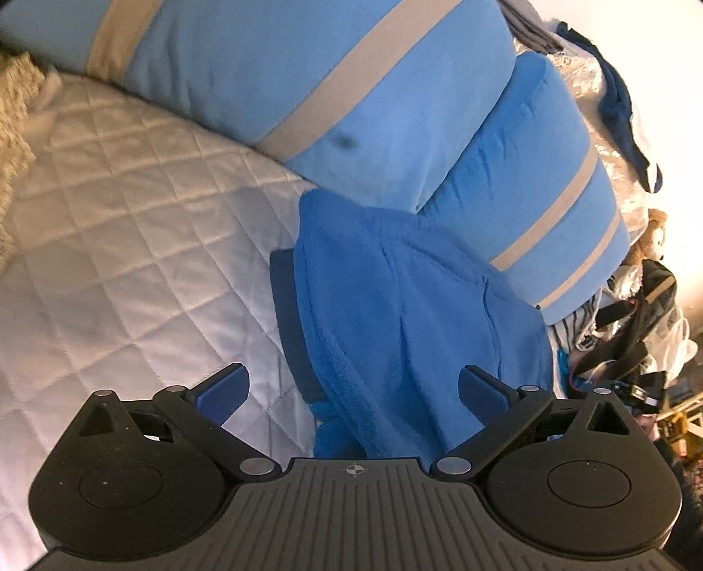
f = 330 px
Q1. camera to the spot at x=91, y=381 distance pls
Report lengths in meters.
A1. 0.108

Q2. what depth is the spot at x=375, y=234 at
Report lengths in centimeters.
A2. 27.1

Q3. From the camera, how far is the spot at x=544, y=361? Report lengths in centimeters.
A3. 44.1

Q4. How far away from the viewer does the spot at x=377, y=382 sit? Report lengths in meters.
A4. 0.211

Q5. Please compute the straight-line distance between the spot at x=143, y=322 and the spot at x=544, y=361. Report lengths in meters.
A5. 0.510

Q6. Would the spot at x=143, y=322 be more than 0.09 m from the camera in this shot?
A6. Yep

